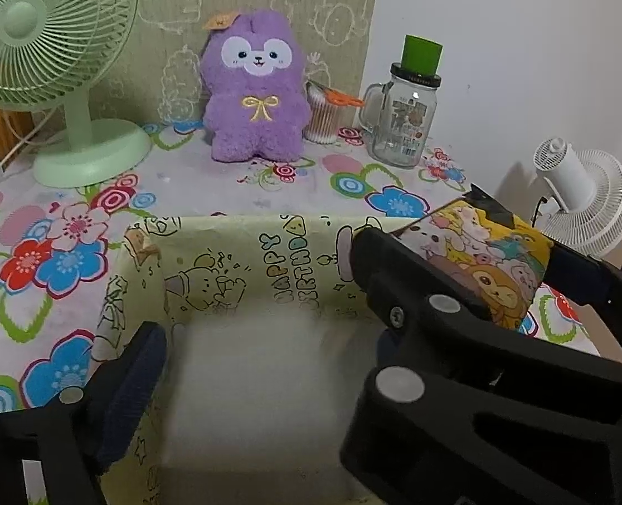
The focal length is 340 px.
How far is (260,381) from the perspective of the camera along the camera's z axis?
201 mm

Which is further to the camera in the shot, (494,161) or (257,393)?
(494,161)

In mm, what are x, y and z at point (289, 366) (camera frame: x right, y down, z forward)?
(-12, 73, 211)

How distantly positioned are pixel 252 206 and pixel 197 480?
27.0 centimetres

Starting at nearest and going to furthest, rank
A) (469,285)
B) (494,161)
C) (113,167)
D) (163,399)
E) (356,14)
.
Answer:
1. (469,285)
2. (163,399)
3. (113,167)
4. (356,14)
5. (494,161)

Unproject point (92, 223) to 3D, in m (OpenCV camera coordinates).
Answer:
(-0.218, -0.027, 0.292)

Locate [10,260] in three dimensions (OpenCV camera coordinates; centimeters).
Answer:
(-28.3, 1.2, 23.4)

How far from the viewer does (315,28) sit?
441mm

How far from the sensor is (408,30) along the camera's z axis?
0.47 meters

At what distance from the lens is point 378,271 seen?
0.316ft

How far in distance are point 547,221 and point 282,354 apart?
28.04 inches

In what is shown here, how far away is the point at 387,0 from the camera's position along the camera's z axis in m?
0.43

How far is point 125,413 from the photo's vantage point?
0.07 m

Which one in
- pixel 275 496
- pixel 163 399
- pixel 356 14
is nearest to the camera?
pixel 275 496

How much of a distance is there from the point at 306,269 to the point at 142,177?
0.882ft

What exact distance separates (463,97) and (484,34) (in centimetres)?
13.7

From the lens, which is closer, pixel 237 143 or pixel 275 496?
pixel 275 496

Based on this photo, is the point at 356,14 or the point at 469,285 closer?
the point at 469,285

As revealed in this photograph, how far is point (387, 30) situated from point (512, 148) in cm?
43.4

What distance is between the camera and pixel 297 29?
0.44 meters

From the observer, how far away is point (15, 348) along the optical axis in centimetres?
17.9

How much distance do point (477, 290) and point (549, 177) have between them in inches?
26.69

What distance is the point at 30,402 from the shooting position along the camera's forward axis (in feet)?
0.51
